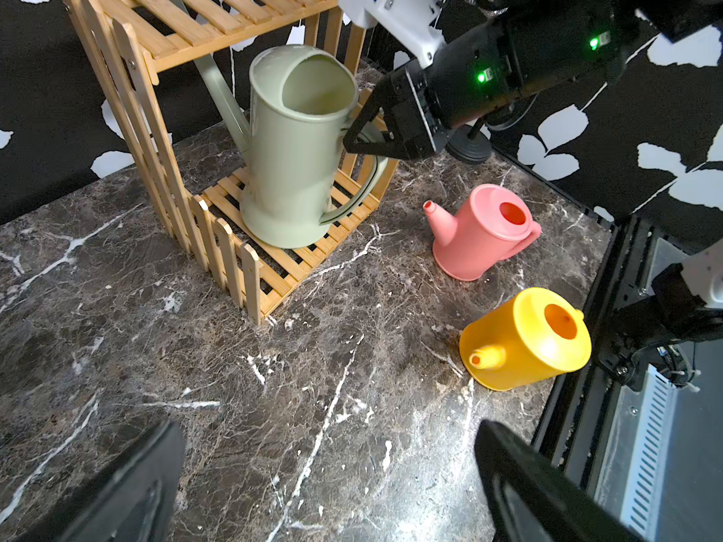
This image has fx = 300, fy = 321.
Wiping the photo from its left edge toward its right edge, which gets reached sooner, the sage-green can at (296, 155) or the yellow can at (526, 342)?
the sage-green can

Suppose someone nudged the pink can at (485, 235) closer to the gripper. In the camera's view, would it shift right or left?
left

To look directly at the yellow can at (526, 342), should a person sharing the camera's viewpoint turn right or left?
right

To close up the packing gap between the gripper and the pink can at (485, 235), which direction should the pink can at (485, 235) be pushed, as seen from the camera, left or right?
left

